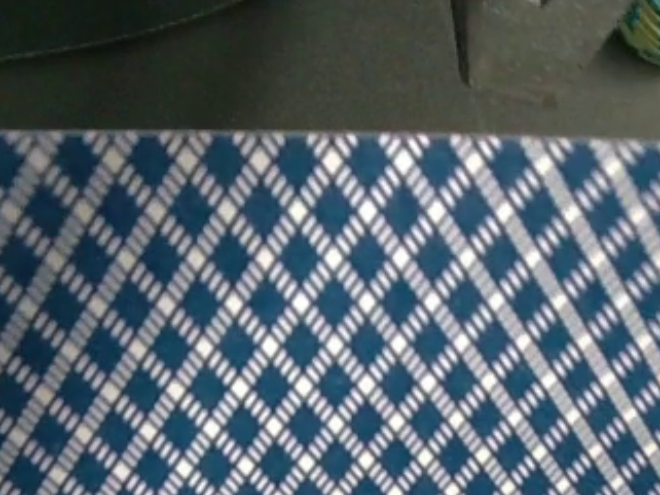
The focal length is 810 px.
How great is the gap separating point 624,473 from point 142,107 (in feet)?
0.66

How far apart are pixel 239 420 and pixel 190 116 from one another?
185 mm

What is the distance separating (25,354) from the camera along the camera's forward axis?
63mm

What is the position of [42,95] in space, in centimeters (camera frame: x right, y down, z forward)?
(-8.0, -4.2, 23.9)

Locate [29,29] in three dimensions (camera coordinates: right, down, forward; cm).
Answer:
(-8.3, -6.0, 24.0)

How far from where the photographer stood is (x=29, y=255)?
0.203 feet

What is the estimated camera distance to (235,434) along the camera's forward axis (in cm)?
6.4

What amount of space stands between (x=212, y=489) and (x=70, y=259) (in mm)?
21

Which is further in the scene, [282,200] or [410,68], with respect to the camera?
[410,68]

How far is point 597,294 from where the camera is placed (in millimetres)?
61

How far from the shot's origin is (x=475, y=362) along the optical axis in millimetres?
63

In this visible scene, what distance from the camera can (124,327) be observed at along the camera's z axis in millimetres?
63

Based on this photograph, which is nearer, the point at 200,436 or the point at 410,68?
the point at 200,436

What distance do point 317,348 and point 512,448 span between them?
1.8 centimetres

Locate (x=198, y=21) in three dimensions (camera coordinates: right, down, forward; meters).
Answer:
(-0.037, -0.064, 0.241)

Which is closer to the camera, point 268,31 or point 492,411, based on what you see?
point 492,411

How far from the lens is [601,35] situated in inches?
4.72

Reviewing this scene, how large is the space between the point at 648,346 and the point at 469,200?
0.74 inches

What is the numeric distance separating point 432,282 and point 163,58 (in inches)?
7.68

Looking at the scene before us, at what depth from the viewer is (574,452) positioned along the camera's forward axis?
2.51 inches

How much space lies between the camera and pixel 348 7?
0.24 m
